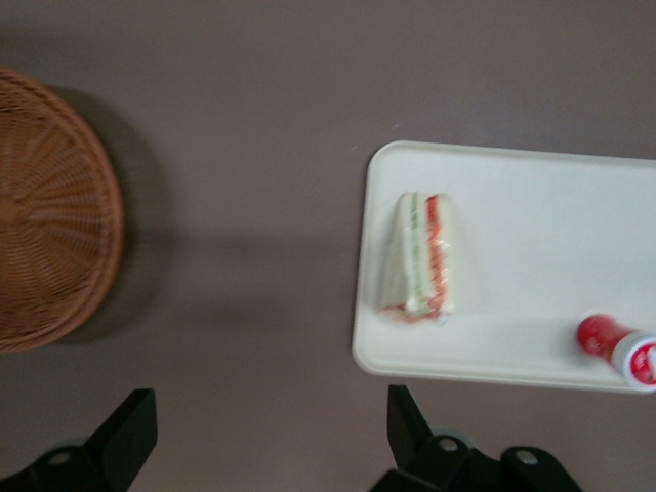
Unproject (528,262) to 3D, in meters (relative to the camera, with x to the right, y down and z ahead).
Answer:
(0.223, 0.013, 0.447)

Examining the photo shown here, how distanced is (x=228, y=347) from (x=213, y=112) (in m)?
0.270

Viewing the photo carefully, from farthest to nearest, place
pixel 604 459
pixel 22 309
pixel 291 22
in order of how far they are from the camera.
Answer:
1. pixel 604 459
2. pixel 22 309
3. pixel 291 22

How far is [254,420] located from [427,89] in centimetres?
43.3

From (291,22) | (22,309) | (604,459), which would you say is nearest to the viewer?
(291,22)

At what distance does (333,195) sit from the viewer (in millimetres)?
445

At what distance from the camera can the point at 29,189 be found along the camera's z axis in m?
0.442

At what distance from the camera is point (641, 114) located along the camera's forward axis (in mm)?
425

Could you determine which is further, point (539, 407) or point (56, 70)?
point (539, 407)

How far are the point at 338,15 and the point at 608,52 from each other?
0.287 m

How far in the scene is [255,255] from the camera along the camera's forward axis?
1.496ft

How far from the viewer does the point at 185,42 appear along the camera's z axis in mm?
426

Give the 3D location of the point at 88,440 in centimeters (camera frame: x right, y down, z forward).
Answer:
(-6.8, 5.3, 11.1)

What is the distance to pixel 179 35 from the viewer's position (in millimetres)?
425

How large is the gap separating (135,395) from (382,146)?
0.364 m

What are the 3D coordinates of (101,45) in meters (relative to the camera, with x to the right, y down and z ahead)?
(-0.248, -0.223, 0.428)

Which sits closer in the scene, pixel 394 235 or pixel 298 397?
pixel 394 235

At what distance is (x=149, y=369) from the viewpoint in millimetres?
478

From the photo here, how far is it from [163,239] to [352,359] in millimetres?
260

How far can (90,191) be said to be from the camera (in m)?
0.439

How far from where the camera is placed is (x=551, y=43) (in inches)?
16.44

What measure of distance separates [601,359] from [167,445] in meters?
0.510

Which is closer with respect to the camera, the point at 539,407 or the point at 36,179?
the point at 36,179
